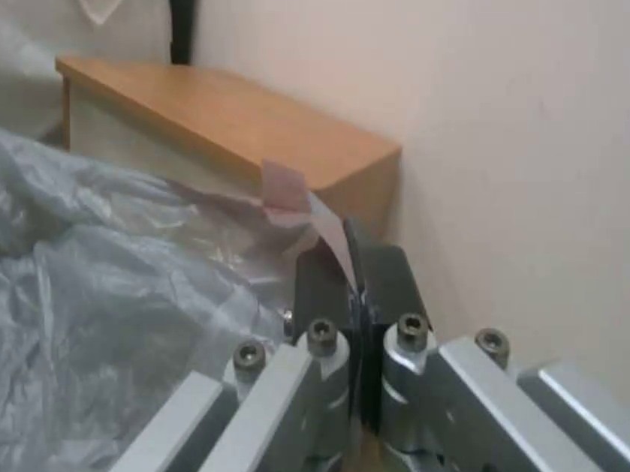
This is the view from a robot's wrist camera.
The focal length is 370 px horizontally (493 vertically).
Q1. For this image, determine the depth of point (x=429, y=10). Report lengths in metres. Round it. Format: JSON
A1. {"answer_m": 0.56}

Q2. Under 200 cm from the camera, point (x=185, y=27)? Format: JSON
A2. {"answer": true}

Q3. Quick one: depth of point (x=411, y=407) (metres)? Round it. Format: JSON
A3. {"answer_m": 0.09}

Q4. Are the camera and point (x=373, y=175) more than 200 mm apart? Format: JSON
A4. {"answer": true}

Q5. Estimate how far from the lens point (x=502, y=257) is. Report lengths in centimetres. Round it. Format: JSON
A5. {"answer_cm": 60}

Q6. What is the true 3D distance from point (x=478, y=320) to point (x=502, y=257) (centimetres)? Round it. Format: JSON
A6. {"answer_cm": 9}

